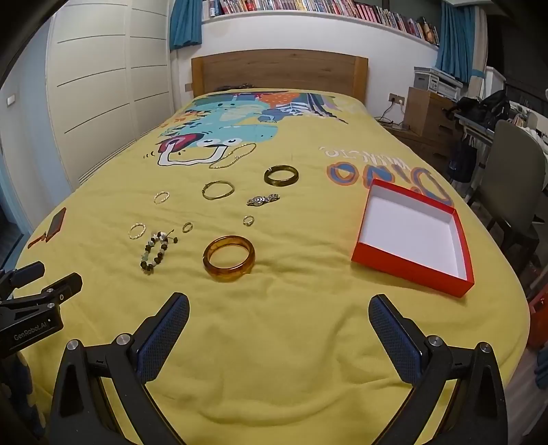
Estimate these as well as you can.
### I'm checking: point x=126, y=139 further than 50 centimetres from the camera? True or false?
true

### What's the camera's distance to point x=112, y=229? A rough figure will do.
34 centimetres

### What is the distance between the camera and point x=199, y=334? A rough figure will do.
21 centimetres

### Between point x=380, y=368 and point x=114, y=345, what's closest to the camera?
point x=114, y=345

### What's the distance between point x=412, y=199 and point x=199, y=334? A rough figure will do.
44 centimetres

